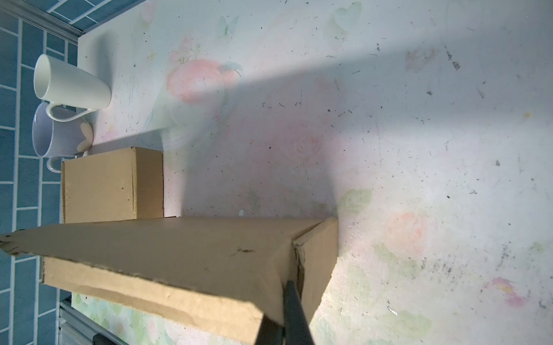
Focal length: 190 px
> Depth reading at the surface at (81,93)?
41.7 cm
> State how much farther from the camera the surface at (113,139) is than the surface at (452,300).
26.1 cm
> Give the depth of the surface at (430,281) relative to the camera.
21.0 cm
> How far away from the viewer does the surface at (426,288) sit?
21.2 cm
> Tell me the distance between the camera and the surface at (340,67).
25.1 cm
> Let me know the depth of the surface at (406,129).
22.1 cm
